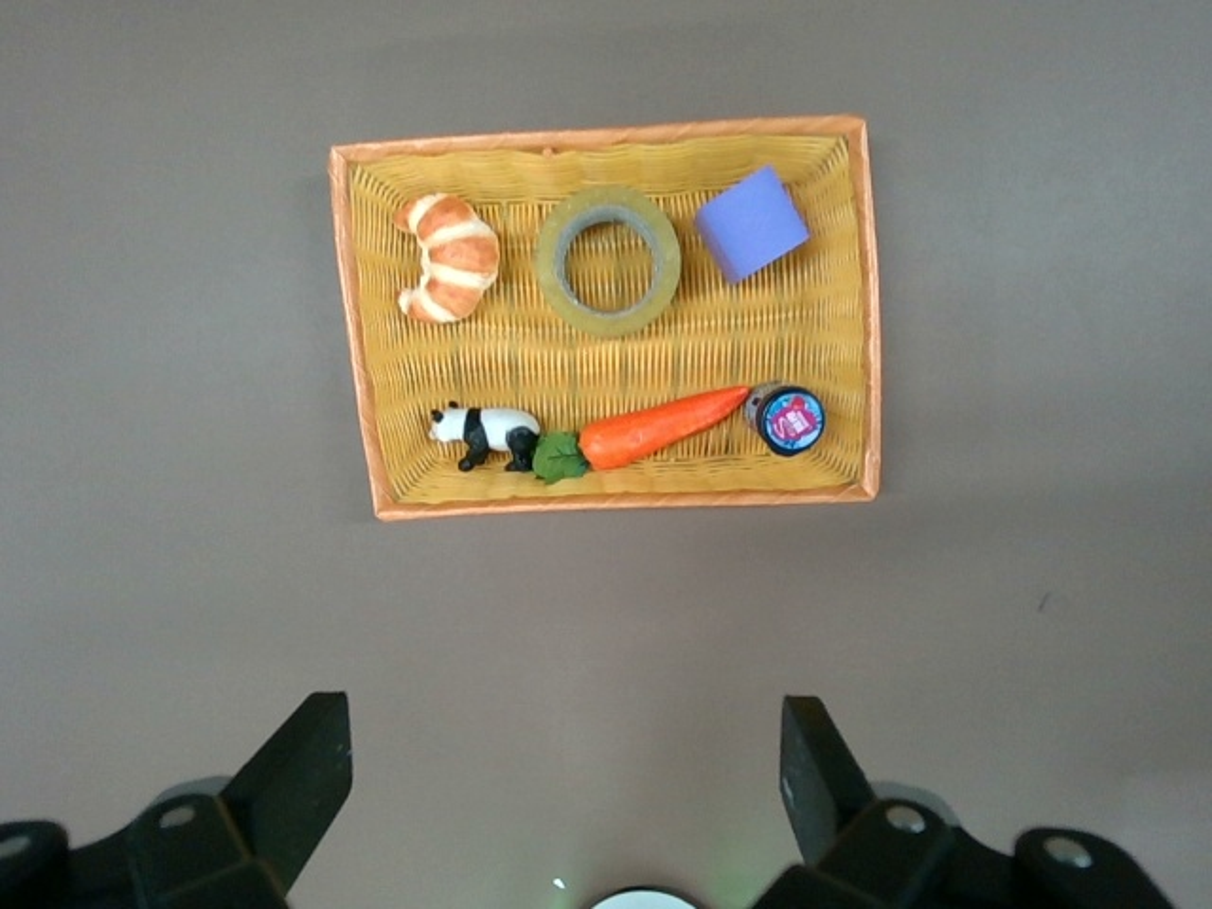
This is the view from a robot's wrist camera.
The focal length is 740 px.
* **the yellow basket seen at (x=798, y=322) span:** 16 inches.
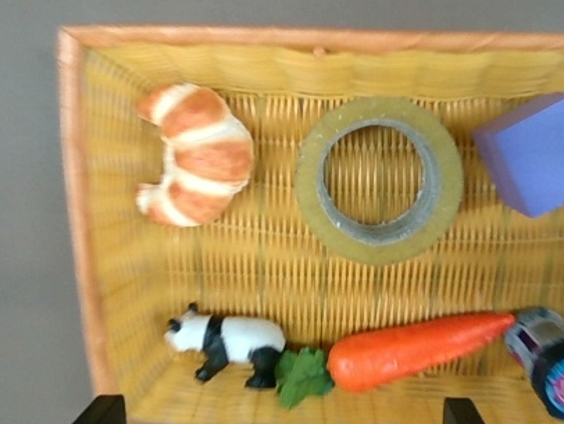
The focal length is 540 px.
* **the carrot seen at (x=371, y=359) span:** 5 inches.
